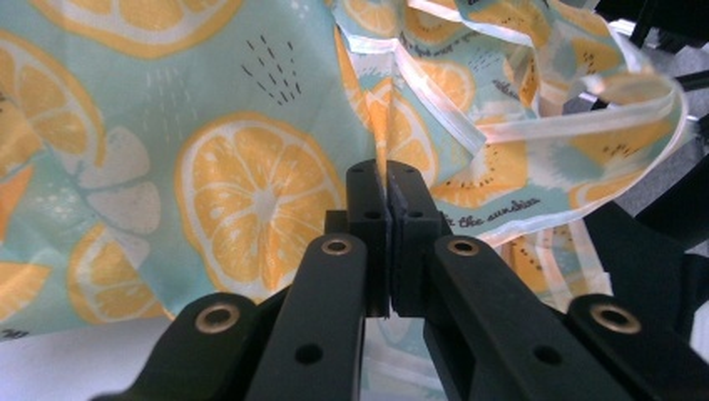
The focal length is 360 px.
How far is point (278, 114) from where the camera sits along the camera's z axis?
13.4 centimetres

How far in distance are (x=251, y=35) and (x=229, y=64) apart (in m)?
0.01

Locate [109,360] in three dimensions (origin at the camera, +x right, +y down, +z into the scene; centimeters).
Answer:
(-8.0, 5.3, 11.9)

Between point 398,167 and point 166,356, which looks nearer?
point 166,356

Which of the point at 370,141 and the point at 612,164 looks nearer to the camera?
the point at 370,141

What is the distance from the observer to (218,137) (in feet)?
0.41

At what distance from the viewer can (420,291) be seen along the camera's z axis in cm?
8.5

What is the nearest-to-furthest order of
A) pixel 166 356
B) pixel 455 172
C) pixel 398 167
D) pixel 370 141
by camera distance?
pixel 166 356, pixel 398 167, pixel 370 141, pixel 455 172

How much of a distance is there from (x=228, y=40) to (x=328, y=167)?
0.06 m

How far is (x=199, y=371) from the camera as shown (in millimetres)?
51

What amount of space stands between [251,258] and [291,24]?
8.5 cm

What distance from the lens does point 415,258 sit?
0.08 m

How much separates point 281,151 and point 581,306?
10.8cm

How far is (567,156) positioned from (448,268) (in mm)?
148

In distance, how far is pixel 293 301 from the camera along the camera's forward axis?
6.2cm

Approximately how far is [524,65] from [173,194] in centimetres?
20.0

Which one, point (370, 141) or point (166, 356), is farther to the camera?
point (370, 141)

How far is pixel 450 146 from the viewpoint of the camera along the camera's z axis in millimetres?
170

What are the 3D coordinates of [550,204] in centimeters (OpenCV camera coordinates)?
(9.4, 0.2, 17.0)

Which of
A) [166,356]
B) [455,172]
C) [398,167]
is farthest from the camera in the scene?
[455,172]

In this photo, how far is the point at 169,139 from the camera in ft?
0.39

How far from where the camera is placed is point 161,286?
0.367 ft

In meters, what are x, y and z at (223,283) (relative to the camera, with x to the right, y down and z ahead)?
(-0.044, 0.029, 0.124)
